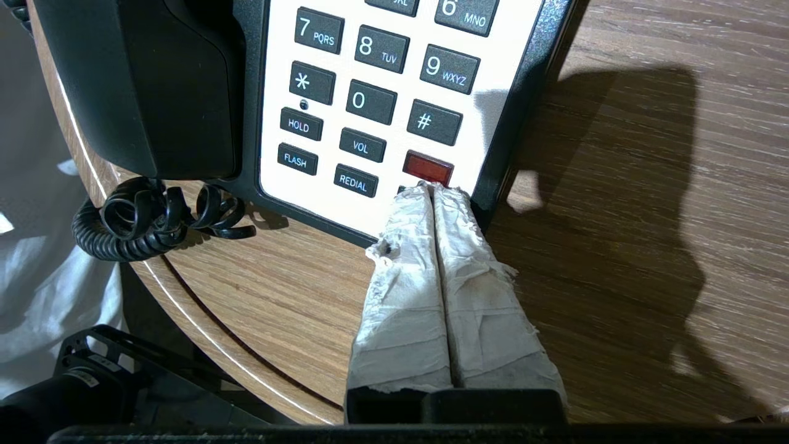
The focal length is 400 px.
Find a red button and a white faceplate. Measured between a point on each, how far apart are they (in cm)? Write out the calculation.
Red button: pixel (428, 168), depth ≈ 12.5 cm
White faceplate: pixel (399, 86), depth ≈ 11.7 cm
Offset across the image ≈ 2.5 cm
Depth offset = 12.5 − 11.7 = 0.8 cm
Distance = √(offset across the image² + depth offset²) = √(2.5² + 0.8²) = 2.6 cm
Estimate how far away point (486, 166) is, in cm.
12.0
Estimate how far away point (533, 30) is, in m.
0.10
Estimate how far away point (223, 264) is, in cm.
19.3
